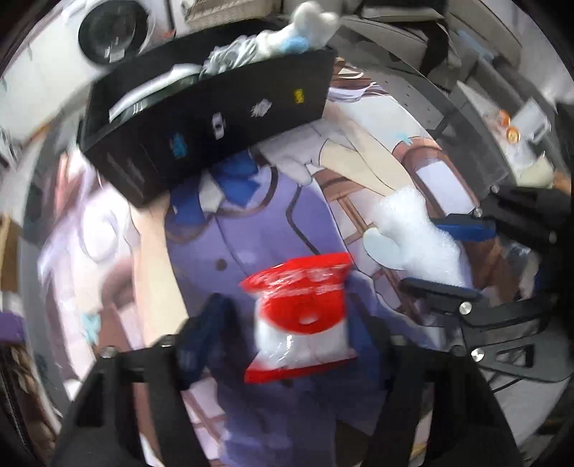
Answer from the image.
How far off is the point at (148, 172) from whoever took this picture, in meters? 0.116m or so.
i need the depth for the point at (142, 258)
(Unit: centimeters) About 12.7cm from the camera.
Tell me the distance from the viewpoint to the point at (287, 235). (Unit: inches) I'd say 5.5in.
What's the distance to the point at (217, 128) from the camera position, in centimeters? Its depth is about 12.4cm.
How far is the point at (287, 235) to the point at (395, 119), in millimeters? Around 179mm, point to point.
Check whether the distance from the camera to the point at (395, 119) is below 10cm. no
